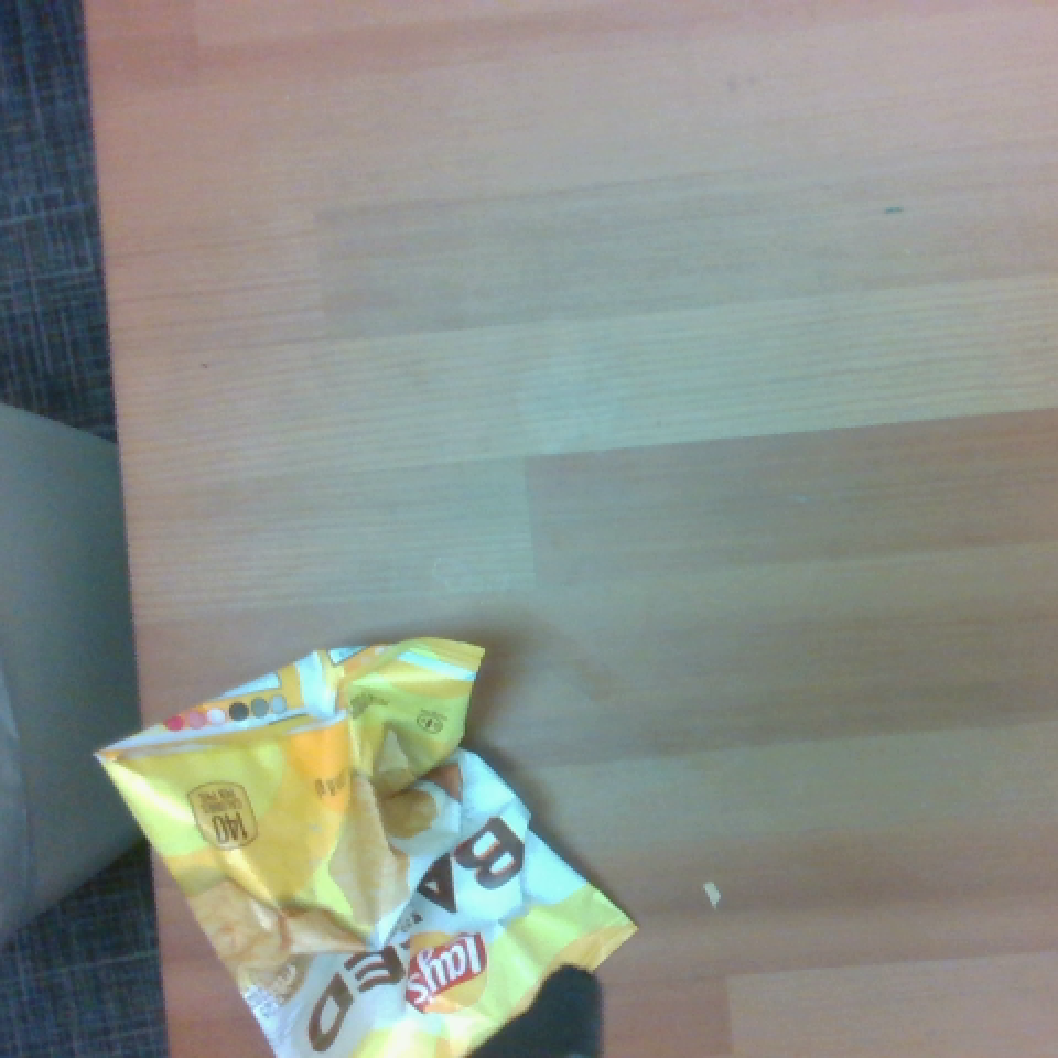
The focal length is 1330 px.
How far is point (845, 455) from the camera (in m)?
0.447
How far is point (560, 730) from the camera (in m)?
0.446
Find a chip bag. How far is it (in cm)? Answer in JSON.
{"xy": [366, 876], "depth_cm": 37.6}
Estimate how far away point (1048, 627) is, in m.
0.443
